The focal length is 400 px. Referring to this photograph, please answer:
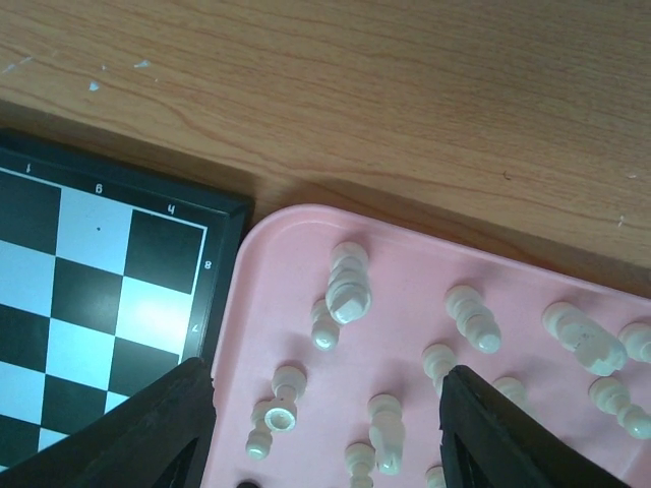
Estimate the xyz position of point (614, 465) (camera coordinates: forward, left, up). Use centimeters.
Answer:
(20.1, -14.7, -11.3)

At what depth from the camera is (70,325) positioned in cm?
18.5

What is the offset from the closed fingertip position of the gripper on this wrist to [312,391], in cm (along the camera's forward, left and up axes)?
(10.7, 0.8, -4.2)

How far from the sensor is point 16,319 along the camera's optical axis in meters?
0.186

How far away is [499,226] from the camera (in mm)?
176

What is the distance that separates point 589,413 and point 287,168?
0.619 feet

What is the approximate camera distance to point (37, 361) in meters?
0.191

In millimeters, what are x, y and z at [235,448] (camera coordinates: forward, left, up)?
(214, 49, -111)

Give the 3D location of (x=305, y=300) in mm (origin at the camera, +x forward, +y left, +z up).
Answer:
(188, 10, -27)

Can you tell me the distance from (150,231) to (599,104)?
0.194 metres

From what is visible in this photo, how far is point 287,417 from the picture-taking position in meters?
0.174

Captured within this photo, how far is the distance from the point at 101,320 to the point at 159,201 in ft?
0.215

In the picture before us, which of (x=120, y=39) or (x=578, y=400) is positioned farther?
(x=578, y=400)

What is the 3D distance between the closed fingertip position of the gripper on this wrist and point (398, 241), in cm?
9.4

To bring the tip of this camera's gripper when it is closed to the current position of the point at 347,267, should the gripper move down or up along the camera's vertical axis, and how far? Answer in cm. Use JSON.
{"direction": "up", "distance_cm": 2.4}

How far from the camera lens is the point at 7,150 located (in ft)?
0.539

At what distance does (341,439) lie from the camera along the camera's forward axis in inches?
8.20

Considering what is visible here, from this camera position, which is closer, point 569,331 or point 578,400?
point 569,331

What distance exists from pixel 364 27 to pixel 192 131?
0.084 meters

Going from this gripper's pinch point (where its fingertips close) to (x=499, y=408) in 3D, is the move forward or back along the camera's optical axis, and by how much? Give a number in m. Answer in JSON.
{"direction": "back", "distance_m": 0.026}

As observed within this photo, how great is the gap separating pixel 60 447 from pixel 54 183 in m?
0.147

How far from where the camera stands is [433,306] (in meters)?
0.185

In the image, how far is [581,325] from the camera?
0.535 feet

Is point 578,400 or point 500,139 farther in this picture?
point 578,400

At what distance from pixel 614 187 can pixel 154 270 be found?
0.202 metres
